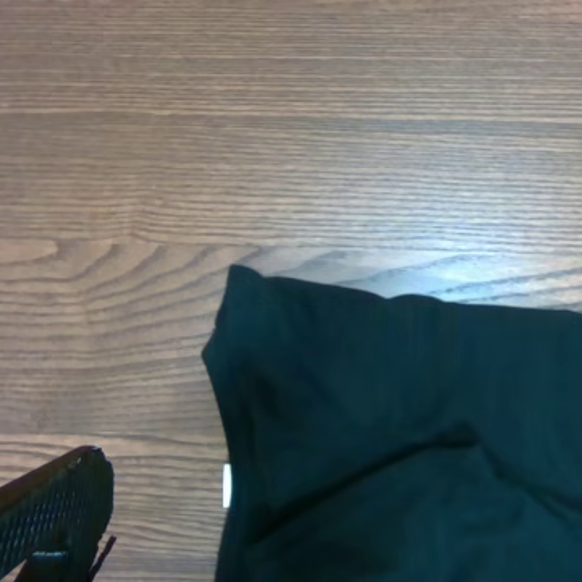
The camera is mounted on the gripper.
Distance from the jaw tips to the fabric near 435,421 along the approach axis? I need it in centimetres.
18.4
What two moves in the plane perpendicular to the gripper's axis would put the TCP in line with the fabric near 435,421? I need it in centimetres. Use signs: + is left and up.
(-4.4, -14.1)
